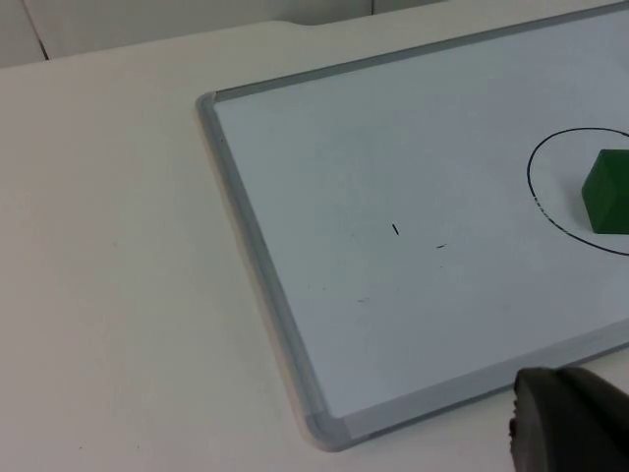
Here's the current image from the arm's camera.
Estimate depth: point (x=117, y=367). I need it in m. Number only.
0.422
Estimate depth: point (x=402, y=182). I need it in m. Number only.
0.533
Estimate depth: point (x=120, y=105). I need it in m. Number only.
0.613
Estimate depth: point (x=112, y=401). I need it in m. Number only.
0.406
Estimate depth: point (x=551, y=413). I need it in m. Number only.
0.097
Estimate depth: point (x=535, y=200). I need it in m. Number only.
0.518
